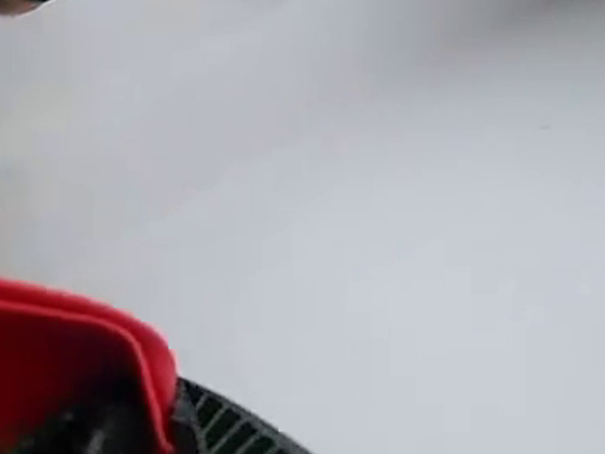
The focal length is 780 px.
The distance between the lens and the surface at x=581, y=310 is 707 millimetres.
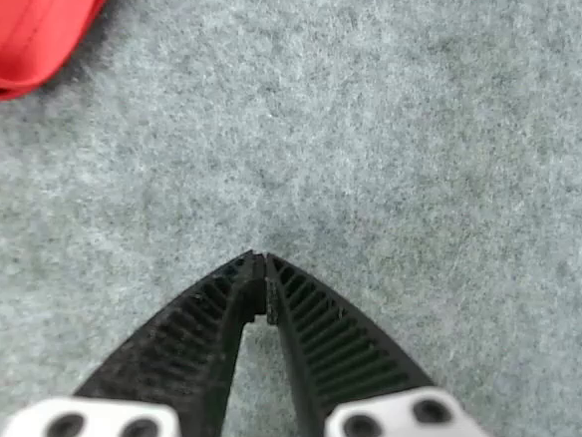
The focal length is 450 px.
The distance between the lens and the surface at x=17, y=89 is 116 millimetres.
